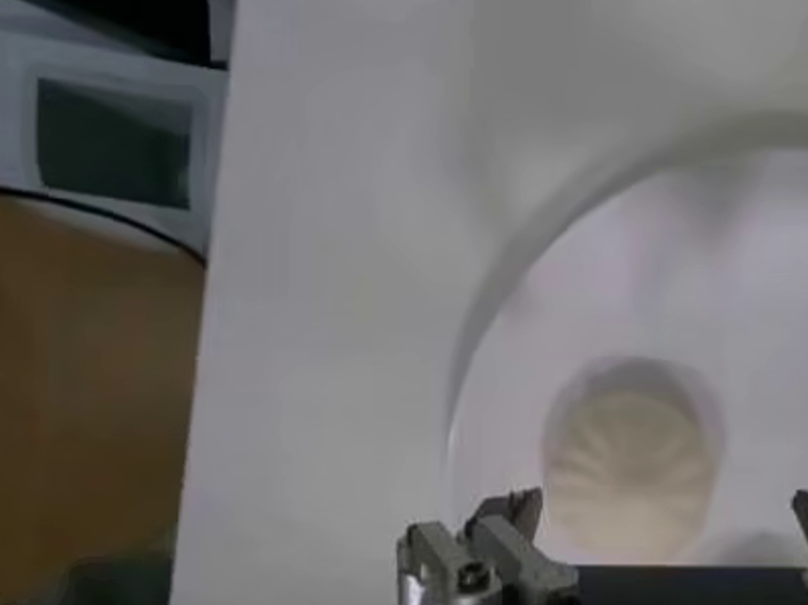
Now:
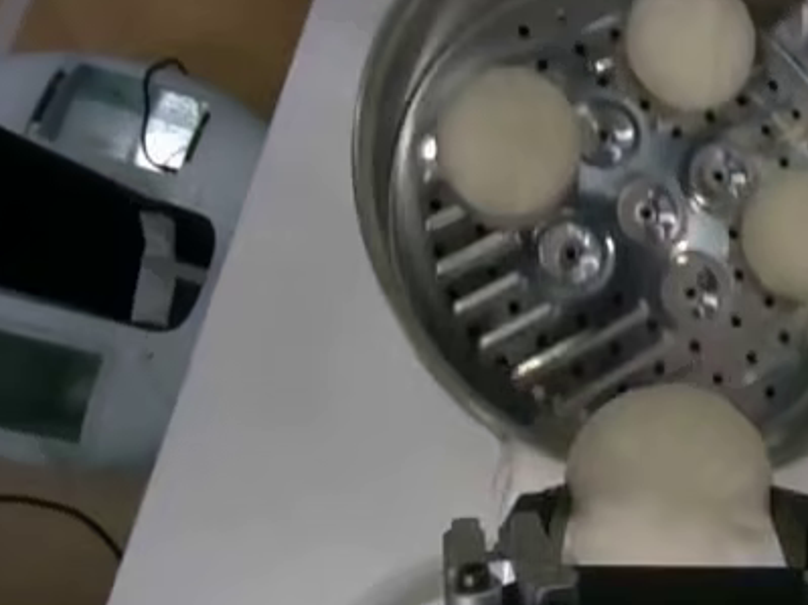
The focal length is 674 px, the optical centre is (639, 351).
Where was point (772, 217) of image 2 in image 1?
out of view
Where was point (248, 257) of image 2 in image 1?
out of view
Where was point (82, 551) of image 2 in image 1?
hidden
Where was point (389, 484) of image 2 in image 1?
[563, 39]
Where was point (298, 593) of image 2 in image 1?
[458, 200]
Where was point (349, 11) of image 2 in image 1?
out of view
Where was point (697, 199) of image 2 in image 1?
out of view
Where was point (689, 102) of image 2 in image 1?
out of view
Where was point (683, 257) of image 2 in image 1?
out of view
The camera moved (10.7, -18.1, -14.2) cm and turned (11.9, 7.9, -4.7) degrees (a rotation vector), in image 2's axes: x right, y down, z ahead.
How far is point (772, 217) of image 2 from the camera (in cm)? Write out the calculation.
Same point in image 1: out of view, so can't triangulate
Estimated depth ≈ 38.1 cm
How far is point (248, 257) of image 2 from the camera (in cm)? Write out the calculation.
Same point in image 1: out of view, so can't triangulate
Estimated depth ≈ 47.8 cm
